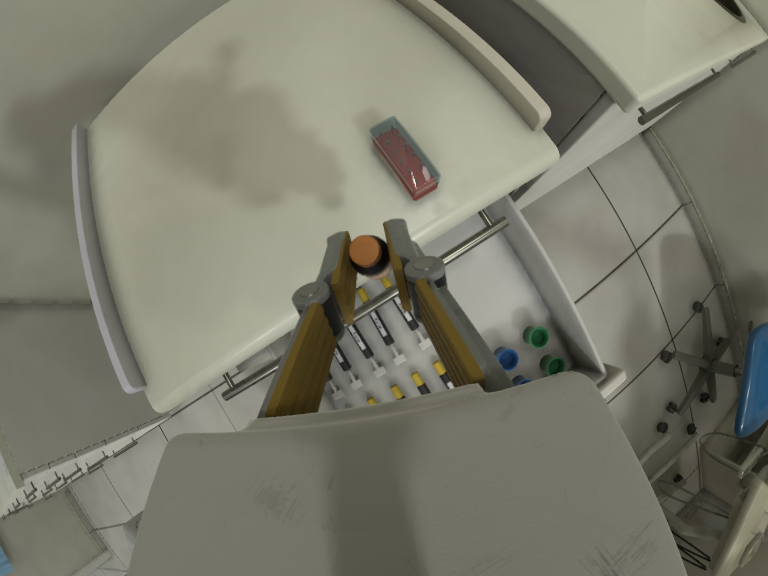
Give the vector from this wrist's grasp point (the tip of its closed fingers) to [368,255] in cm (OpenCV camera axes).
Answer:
(0.0, 0.2, -2.3)

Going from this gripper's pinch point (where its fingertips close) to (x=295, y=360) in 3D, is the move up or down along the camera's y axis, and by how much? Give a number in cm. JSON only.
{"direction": "down", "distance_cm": 4.1}

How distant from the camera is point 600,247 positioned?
1.00 meters

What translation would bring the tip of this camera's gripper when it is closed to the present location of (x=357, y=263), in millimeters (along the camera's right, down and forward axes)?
(-5, 5, -23)

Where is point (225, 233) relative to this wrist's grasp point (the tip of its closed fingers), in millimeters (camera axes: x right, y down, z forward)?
(-150, -37, 107)

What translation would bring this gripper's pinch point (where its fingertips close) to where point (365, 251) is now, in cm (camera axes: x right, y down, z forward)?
(-0.2, 0.0, -2.3)

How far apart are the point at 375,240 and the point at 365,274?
0.077ft

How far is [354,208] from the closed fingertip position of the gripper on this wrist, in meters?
0.11

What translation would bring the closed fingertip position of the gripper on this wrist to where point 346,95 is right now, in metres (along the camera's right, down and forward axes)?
(-0.031, -0.179, 0.103)

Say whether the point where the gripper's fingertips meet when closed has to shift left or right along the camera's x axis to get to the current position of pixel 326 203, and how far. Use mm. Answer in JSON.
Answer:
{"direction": "left", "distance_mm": 45}

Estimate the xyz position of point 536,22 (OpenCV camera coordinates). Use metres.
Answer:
(0.179, -0.312, 0.239)

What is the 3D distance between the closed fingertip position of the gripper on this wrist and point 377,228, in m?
0.10

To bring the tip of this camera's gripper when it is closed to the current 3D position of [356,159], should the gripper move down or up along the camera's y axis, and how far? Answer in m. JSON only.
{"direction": "up", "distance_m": 0.101}

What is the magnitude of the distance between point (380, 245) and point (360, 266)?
0.01 metres

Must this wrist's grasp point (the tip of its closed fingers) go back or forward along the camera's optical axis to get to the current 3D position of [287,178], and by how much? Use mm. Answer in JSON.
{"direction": "forward", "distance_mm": 104}

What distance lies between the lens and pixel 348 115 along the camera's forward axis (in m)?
0.27

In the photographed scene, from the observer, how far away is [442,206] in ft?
0.86

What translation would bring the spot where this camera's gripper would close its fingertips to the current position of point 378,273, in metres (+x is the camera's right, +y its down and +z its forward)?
(0.004, 0.009, -0.005)

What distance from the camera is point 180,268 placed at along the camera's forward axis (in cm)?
28.3

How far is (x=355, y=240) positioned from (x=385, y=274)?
0.04 metres
